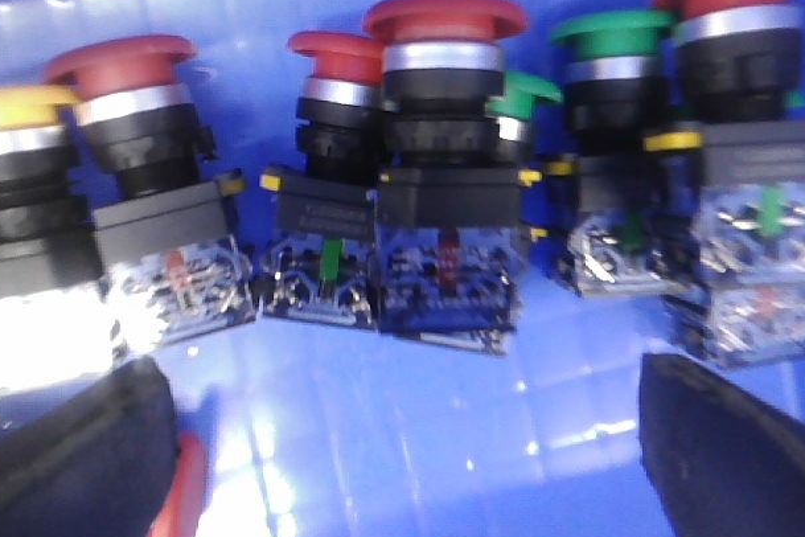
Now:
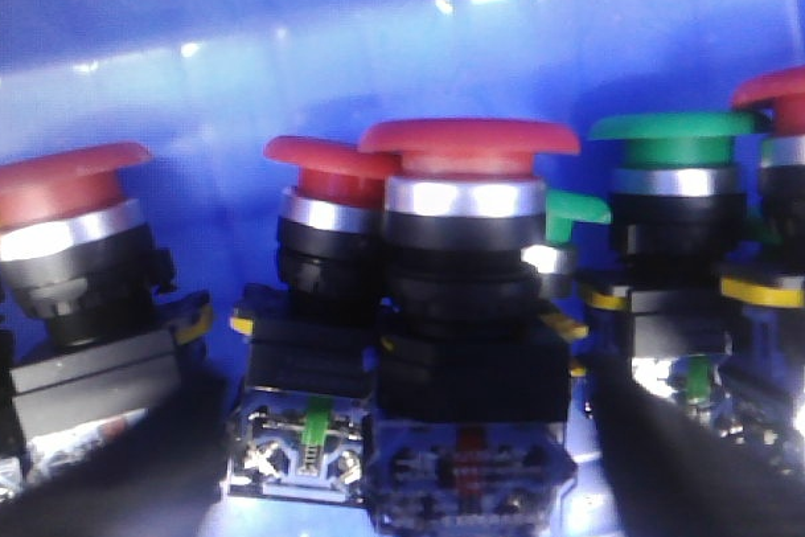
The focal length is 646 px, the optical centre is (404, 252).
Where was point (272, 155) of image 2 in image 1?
[293, 45]
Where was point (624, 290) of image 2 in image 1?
[572, 156]
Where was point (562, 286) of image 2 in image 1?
[522, 152]
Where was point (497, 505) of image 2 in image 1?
[468, 291]
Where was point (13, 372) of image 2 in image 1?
[94, 213]
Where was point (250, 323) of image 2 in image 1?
[277, 180]
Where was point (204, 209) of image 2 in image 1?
[235, 105]
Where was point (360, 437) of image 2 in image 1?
[364, 271]
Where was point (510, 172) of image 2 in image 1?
[476, 36]
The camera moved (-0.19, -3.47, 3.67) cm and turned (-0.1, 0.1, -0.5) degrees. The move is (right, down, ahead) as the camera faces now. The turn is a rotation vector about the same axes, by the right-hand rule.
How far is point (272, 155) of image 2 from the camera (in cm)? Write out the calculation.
Same point in image 1: (293, 45)
Lens distortion: small
Without the rotation = (293, 45) rotated by (0.1, -0.1, 0.5) degrees = (294, 43)
Parallax in y = 43 - 155 = -112 px
Pixels from centre = 43 - 252 = -209 px
Depth = (focal length · move down - pixels from centre · move ahead) / parallax = (646 · (-3.47) - (-209) · 3.67) / (-112) = (-2241.62 - (-767.03)) / (-112) = -1474.59 / (-112) = 13.2 cm
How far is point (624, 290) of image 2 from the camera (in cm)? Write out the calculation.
Same point in image 1: (572, 156)
Lens distortion: small
Without the rotation = (572, 156) rotated by (0.1, -0.1, 0.5) degrees = (572, 156)
Parallax in y = 156 - 290 = -134 px
Pixels from centre = 156 - 252 = -96 px
Depth = (focal length · move down - pixels from centre · move ahead) / parallax = (646 · (-3.47) - (-96) · 3.67) / (-134) = (-2241.62 - (-352.32)) / (-134) = -1889.3 / (-134) = 14.1 cm
